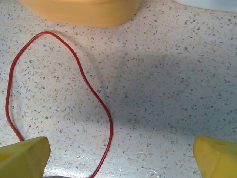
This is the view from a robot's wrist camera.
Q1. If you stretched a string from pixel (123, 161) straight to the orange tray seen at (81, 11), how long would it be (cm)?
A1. 15.6 cm

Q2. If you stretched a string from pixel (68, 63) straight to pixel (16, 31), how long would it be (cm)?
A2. 8.6 cm

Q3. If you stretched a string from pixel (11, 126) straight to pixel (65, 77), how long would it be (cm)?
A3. 8.7 cm

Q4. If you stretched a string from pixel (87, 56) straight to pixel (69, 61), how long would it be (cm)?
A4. 2.3 cm

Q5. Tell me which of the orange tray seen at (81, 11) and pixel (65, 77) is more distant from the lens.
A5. pixel (65, 77)

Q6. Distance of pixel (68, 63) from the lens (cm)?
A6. 17.7 cm

